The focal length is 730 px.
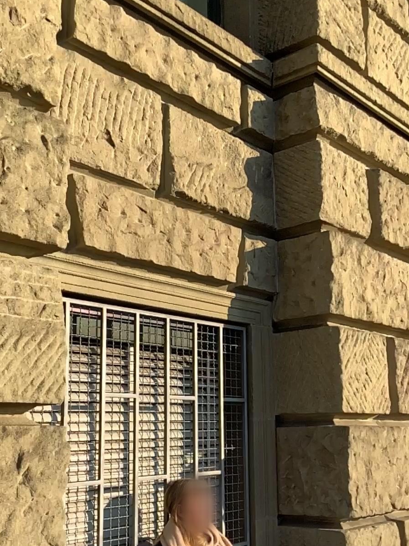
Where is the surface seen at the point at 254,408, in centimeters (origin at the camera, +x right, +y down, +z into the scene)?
(26, 71, 376)

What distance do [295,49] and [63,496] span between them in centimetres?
287

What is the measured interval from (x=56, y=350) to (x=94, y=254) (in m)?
0.78

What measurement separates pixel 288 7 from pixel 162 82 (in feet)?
3.80

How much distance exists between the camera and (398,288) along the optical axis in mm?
4150

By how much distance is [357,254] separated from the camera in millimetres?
3874

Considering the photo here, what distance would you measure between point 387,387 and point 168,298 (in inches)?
54.0

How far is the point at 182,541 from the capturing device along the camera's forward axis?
9.71 feet

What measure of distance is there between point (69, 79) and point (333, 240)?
1.56m

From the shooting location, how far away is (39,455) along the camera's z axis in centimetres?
214

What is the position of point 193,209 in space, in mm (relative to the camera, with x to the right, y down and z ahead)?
(-53, -300, 3501)

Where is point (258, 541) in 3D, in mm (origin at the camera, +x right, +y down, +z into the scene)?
(275, 1384, 3658)

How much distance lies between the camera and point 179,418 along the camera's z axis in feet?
11.5

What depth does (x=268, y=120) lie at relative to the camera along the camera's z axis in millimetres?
4043

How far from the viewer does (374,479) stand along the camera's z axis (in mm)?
3629

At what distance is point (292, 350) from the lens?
3.80m

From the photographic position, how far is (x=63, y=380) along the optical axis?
94.4 inches

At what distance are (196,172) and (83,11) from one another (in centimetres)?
89
